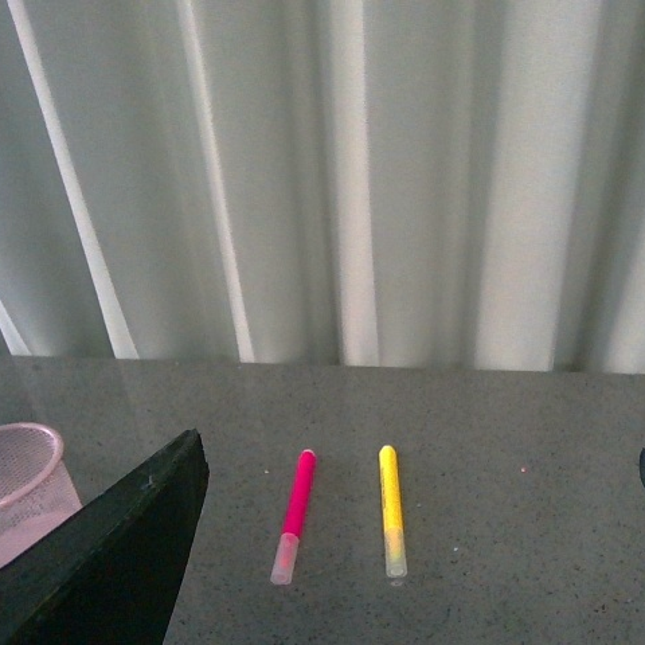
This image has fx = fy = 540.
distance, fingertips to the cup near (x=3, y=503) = 0.34 meters
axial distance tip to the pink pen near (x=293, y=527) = 0.22 meters
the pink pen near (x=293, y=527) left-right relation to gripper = left
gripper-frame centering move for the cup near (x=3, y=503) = left 0.24 meters; down 0.19 meters
